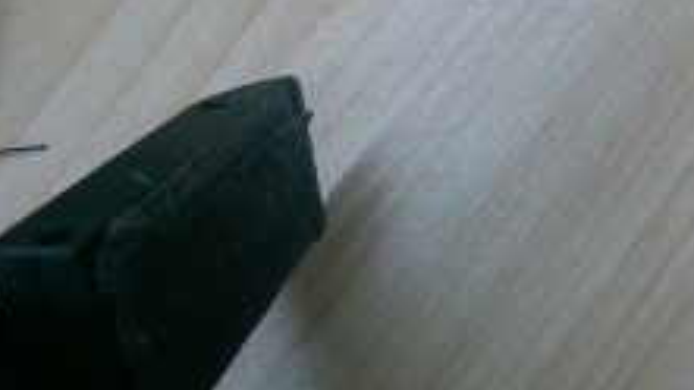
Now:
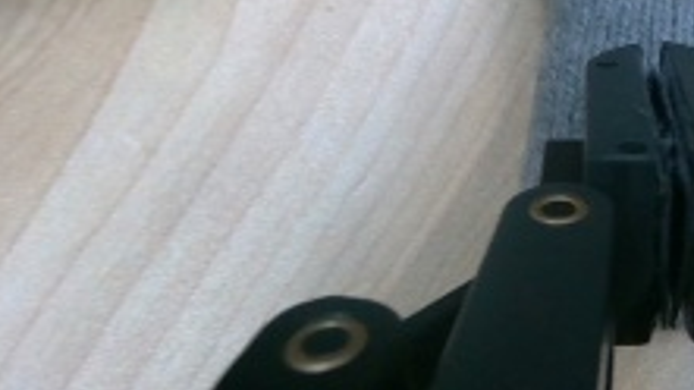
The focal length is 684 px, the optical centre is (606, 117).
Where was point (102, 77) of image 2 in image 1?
out of view
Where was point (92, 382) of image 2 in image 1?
[270, 25]
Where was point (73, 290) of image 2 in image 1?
out of view
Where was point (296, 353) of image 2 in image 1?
on the gripper
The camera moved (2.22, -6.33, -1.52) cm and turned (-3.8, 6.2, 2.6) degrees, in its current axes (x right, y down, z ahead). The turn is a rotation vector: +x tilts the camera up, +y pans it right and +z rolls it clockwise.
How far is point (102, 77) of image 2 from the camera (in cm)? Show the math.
Same point in image 1: out of view, so can't triangulate
Depth ≈ 13.2 cm
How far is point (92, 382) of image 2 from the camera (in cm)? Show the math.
Same point in image 1: (270, 25)
Lens distortion: small
Without the rotation = (270, 25) rotated by (3.8, -6.2, -2.6) degrees = (163, -11)
Parallax in y = -11 - 382 = -393 px
Pixels from centre = -11 - 117 = -128 px
Depth = (focal length · move down - pixels from centre · move ahead) / parallax = (684 · (-6.33) - (-128) · (-1.52)) / (-393) = (-4329.72 - 194.56) / (-393) = -4524.28 / (-393) = 11.5 cm
